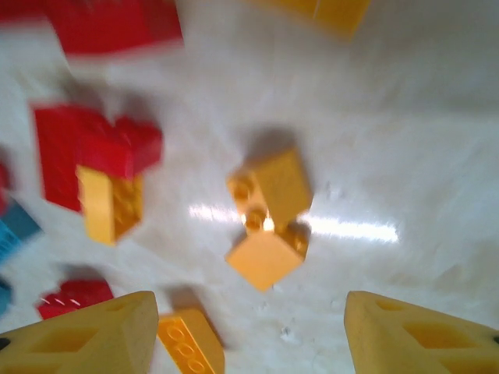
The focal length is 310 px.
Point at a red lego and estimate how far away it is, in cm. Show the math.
Position in the image: (92, 27)
Endpoints: (54, 28), (180, 28)
Apparent span = 180 − 54 = 126 px
Actual span ≈ 5.7 cm
Distance from the camera = focal length × actual span / apparent span = 310 × 5.7 / 126 = 14.0 cm
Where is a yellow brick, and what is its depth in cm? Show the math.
Position in the image: (185, 334)
Endpoints: (172, 357), (214, 332)
Apparent span = √((214 − 172)² + (357 − 332)²) = 49 px
Actual span ≈ 3.7 cm
Distance from the camera = focal length × actual span / apparent span = 310 × 3.7 / 49 = 23.4 cm
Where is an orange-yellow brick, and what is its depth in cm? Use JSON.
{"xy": [111, 200], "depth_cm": 17.3}
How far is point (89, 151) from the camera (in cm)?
16.2
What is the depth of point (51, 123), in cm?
17.4
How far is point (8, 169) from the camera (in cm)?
23.3
